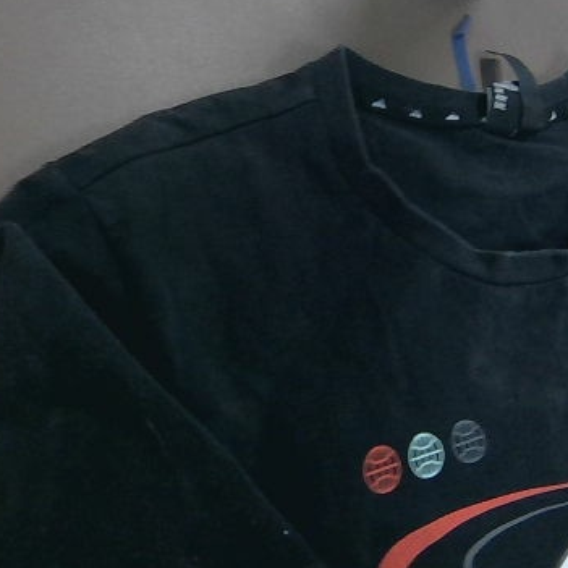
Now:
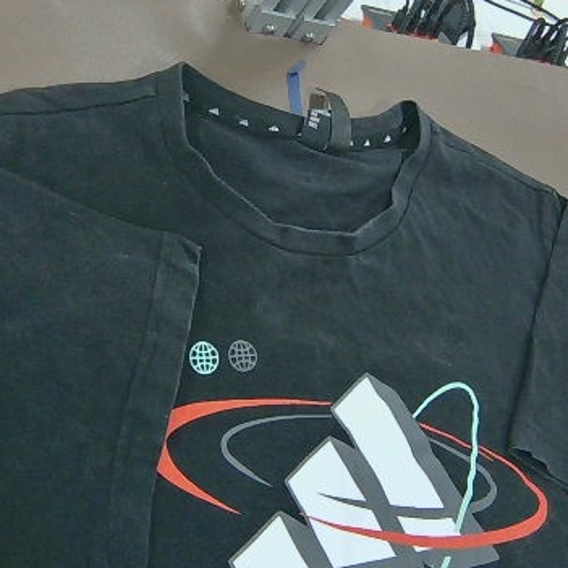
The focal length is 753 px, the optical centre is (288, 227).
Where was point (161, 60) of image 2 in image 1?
[304, 44]
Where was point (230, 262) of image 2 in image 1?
[436, 316]
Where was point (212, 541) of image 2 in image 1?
out of view
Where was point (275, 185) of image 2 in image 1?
[466, 196]
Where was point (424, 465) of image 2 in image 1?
out of view
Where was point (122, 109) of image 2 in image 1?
[275, 124]
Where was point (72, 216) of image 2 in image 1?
[242, 289]
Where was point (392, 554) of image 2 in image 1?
out of view
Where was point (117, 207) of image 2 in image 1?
[292, 265]
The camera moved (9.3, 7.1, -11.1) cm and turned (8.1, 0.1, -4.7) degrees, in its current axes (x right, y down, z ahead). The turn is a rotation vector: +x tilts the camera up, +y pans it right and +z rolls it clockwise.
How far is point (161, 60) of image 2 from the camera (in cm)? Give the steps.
In image 1: (304, 44)
Lens distortion: small
Corrected for the turn = (304, 44) rotated by (-8.1, -0.1, 4.7) degrees = (313, 155)
Disparity in x = 313 − 161 = 152 px
Pixels from centre = 313 − 288 = 25 px
Depth = (focal length × move right − pixels from centre × move ahead) / disparity = (753 × 9.3 − 25 × (-11.1)) / 152 = (7002.9 − (-277.5)) / 152 = 7280.4 / 152 = 47.9 cm
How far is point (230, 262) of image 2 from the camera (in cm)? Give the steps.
In image 1: (436, 316)
Lens distortion: small
Corrected for the turn = (436, 316) rotated by (-8.1, -0.1, 4.7) degrees = (426, 439)
Disparity in x = 426 − 230 = 196 px
Pixels from centre = 426 − 288 = 138 px
Depth = (focal length × move right − pixels from centre × move ahead) / disparity = (753 × 9.3 − 138 × (-11.1)) / 196 = (7002.9 − (-1531.8)) / 196 = 8534.7 / 196 = 43.5 cm
